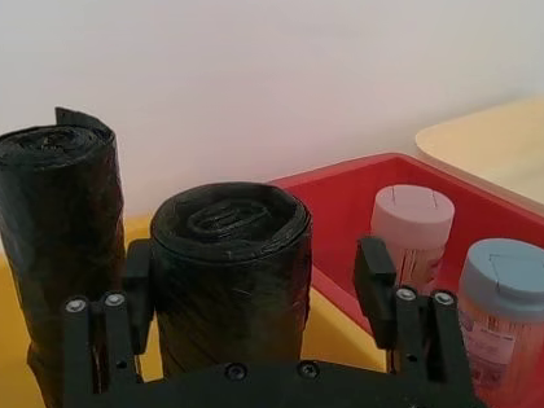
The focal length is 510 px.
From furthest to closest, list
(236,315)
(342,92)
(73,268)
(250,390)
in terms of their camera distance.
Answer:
(342,92) > (73,268) > (236,315) > (250,390)

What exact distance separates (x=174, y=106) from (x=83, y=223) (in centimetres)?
20.4

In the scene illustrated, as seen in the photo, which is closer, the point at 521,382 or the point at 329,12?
the point at 521,382

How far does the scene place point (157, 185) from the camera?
38.5cm

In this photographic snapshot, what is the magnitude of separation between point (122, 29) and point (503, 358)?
293 millimetres

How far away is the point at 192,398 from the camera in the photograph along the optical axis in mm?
110

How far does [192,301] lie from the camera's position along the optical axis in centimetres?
15.2

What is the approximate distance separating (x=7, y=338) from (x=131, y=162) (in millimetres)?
143

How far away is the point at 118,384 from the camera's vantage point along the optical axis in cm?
12.6

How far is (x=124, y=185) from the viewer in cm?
36.8

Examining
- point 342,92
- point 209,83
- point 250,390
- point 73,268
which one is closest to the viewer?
point 250,390

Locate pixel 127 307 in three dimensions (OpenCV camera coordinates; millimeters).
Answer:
(-43, 30, 149)

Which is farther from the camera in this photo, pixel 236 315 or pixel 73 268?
pixel 73 268

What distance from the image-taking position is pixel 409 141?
0.560 meters

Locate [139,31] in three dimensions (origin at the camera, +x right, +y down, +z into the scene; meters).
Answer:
(-0.087, -0.113, 0.330)

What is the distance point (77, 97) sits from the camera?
12.76 inches

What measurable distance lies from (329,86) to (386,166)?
0.301 feet

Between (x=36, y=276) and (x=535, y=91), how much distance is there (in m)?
0.667

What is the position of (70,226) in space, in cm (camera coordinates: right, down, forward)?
(-7.1, 0.8, 17.8)

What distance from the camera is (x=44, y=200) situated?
169 mm

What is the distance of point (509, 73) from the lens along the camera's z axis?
0.613 m

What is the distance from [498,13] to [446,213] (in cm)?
34.7

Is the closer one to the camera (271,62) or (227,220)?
(227,220)
